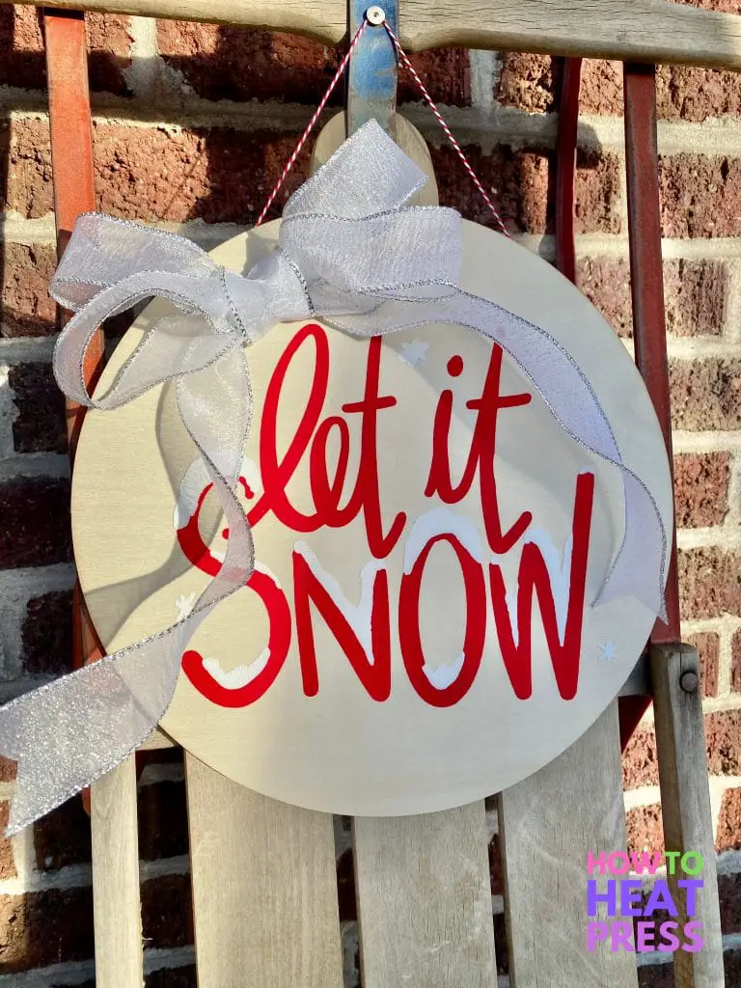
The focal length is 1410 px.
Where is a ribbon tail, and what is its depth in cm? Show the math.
Pixel: (562, 404)
Edges: (441, 297), (666, 576)
Apparent span = √((666 - 441)² + (576 - 297)²) = 358 px
Actual span ≈ 21.0 cm
Distance from the camera = focal length × actual span / apparent span = 1410 × 21.0 / 358 = 82.7 cm
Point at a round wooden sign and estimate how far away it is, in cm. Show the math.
Pixel: (383, 553)
Edges: (112, 647), (660, 450)
Apparent span = √((660 - 112)² + (647 - 450)²) = 582 px
Actual span ≈ 34.8 cm
Distance from the camera = focal length × actual span / apparent span = 1410 × 34.8 / 582 = 84.3 cm
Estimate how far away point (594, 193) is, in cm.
101.2
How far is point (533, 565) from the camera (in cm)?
85.8
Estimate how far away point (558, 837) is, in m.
0.883
